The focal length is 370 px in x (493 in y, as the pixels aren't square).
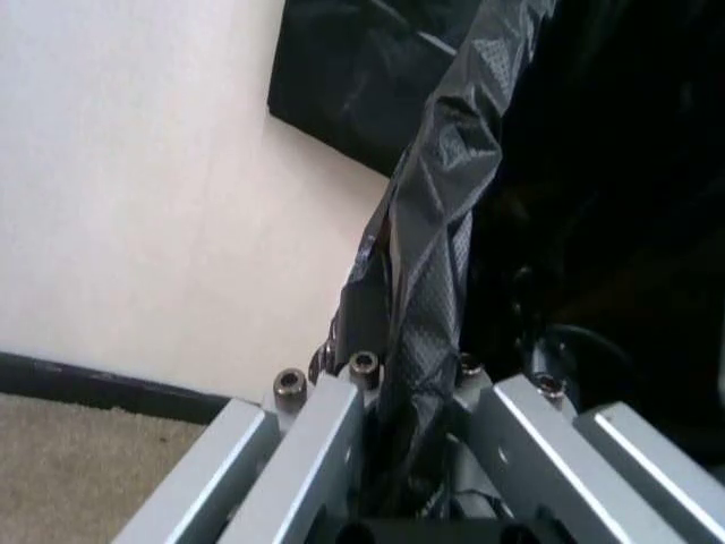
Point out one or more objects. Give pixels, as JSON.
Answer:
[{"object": "gathered strand", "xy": [425, 282]}]

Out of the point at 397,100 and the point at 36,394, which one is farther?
the point at 36,394

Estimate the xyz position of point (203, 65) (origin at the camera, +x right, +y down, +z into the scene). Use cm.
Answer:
(-16.6, -16.5, 38.2)

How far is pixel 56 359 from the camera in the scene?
506mm

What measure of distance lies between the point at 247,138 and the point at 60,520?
0.416 metres

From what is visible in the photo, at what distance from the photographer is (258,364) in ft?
1.848

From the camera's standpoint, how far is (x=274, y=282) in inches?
19.97

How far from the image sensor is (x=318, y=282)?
0.517 meters

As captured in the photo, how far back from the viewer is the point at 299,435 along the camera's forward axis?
0.242 feet

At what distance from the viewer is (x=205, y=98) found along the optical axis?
396 millimetres

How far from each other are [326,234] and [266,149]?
0.366ft

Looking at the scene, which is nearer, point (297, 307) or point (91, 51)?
point (91, 51)

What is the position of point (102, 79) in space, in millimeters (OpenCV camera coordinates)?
(-268, -151, 375)

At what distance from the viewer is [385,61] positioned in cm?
38.0

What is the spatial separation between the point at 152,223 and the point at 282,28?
23.7 cm

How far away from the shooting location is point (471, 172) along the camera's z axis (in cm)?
9.5

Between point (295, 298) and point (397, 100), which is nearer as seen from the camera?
point (397, 100)

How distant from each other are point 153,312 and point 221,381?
0.420 ft
